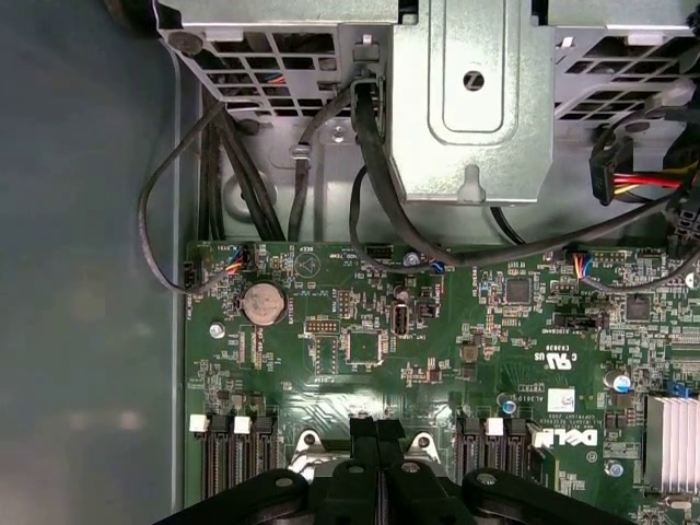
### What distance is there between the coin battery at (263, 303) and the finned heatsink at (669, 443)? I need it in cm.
From the coin battery at (263, 303) to the finned heatsink at (669, 443) it is 20.2 cm.

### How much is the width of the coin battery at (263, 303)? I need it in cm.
The real width of the coin battery at (263, 303) is roughly 2.2 cm.

